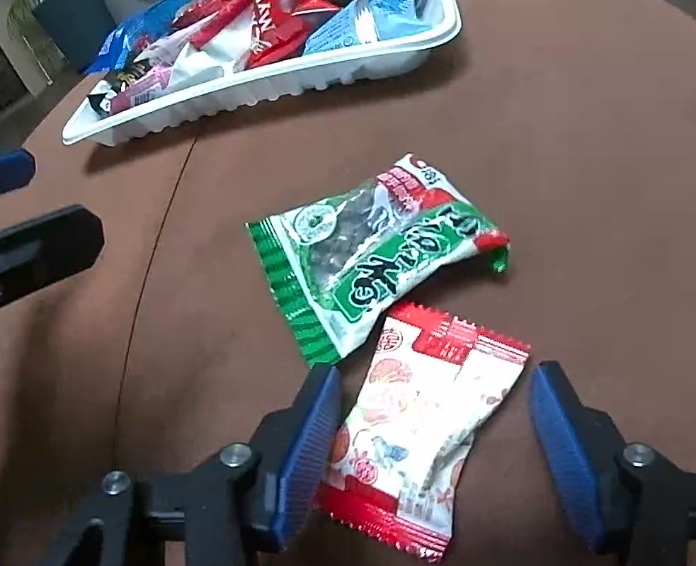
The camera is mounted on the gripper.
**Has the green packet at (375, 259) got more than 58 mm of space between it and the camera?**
Yes

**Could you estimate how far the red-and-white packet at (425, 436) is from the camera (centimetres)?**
11.0 cm

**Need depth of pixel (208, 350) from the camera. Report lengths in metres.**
0.162 m

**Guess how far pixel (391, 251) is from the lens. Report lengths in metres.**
0.141 m

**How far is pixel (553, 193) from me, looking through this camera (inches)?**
6.1 in

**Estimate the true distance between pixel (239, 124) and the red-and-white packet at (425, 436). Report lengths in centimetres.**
20.1 cm

